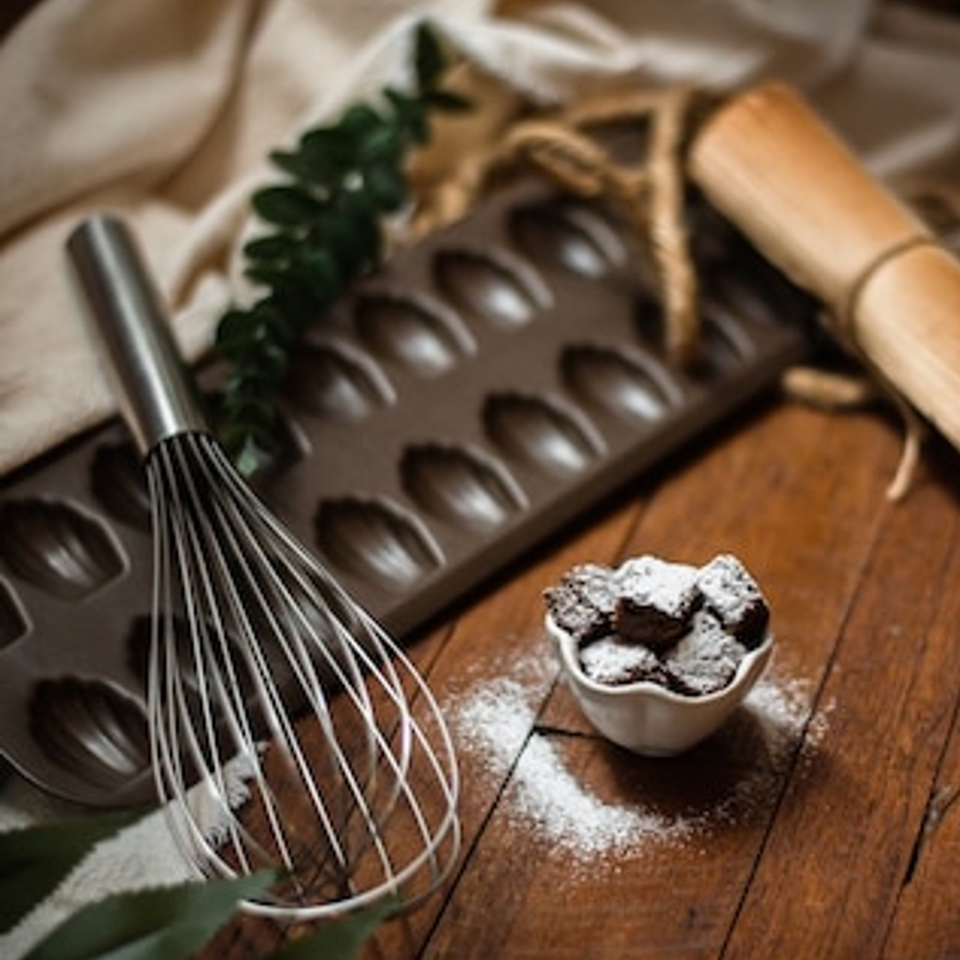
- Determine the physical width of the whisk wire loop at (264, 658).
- About 0.076 metres across.
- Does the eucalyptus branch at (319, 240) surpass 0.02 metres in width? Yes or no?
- yes
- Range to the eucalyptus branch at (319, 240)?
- The depth is 1.179 metres.
